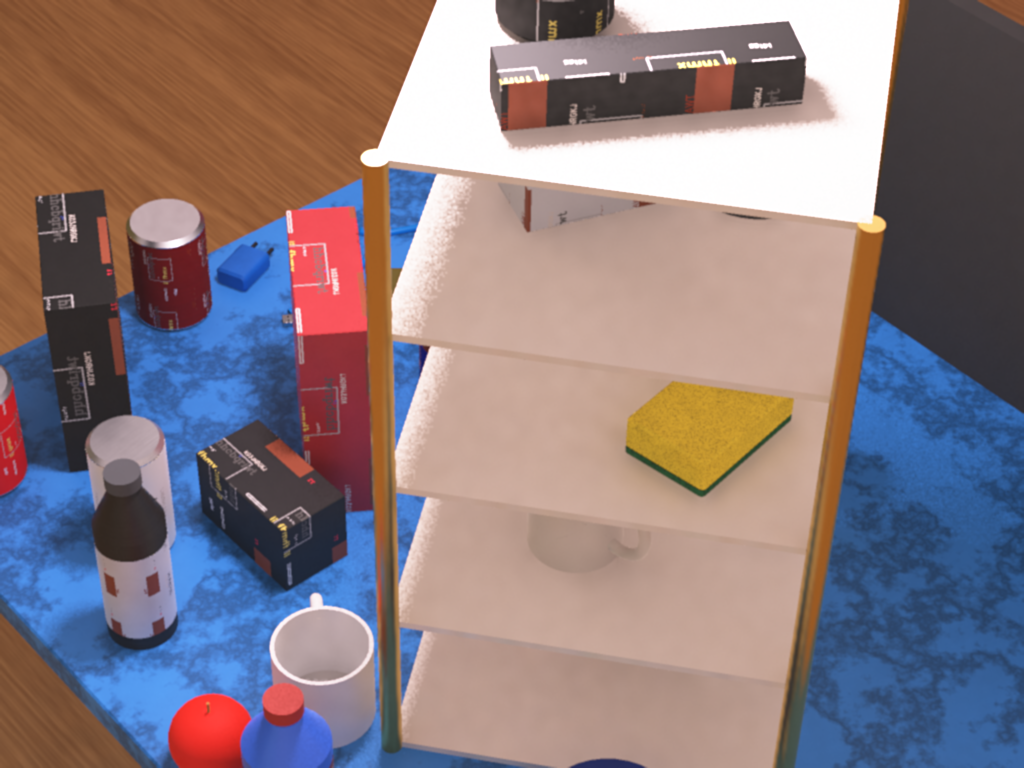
Estimate how far the can at column 169, row 264 lies from the sponge at column 703, row 431 in the physical scene. [m] Round it. 0.7 m
Estimate the true distance between the mug at column 328, row 657 and pixel column 127, row 286. [m] Round it. 1.7 m
Estimate the camera's range to the can at column 169, row 264. [m] Round it. 2.1 m
Now find how far the box at column 272, row 504 is from pixel column 536, row 87. [m] Round it. 0.6 m
Give me the depth of the box at column 272, row 504. [m] Round it. 1.9 m
camera to the sponge at column 703, row 431 distance pls
[m] Round it. 1.6 m
How far from the camera would you say pixel column 299, row 661 is? [m] Round it. 1.8 m
